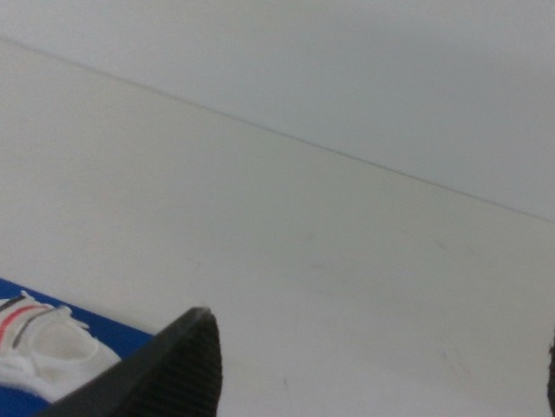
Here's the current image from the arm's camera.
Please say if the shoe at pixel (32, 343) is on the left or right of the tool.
left
